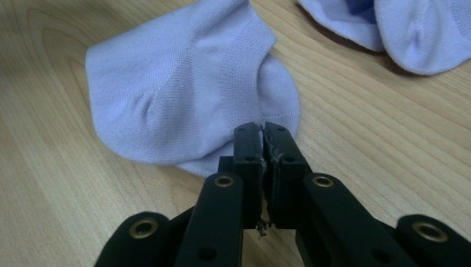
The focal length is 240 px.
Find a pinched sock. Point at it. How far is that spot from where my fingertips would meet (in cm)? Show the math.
Where the fingertips would meet: at (254, 151), depth ≈ 11.2 cm
Pinched sock: at (172, 72), depth ≈ 9.5 cm
Ahead = object depth - fingertip depth = 9.5 - 11.2 = -1.7 cm
Right of the fingertips ≈ -3.3 cm
Down from the fingertips ≈ -3.2 cm
Total distance = sqrt(ahead^2 + right^2 + down^2) = sqrt((-1.7)^2 + (-3.3)^2 + (-3.2)^2) = 4.9 cm
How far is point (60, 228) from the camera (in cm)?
10.3
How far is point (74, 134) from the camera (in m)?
0.12
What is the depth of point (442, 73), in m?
0.13
